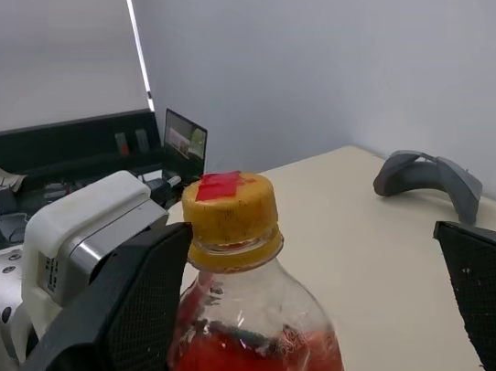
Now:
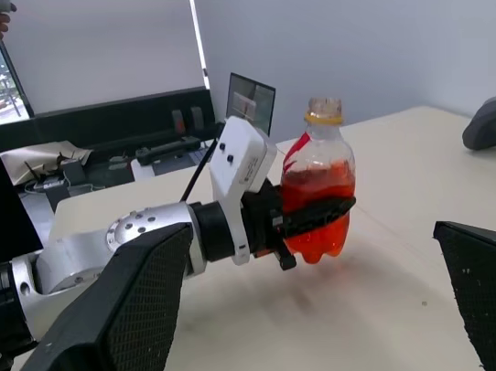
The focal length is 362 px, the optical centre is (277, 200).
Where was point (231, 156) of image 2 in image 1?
hidden
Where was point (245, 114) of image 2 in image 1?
[180, 151]
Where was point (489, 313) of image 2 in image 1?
on the gripper
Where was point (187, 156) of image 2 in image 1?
hidden
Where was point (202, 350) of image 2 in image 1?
out of view
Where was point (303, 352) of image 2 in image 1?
out of view
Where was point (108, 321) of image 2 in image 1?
on the gripper
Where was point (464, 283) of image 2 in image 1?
on the gripper
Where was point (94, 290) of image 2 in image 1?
on the gripper
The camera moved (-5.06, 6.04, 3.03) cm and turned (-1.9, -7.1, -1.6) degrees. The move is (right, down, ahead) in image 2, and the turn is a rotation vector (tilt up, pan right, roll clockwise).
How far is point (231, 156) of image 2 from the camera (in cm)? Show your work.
Same point in image 1: hidden, so can't triangulate
Estimated depth ≈ 24.8 cm
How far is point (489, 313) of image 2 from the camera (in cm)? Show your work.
Same point in image 1: it moves with the camera, so can't triangulate
Estimated depth ≈ 7.8 cm
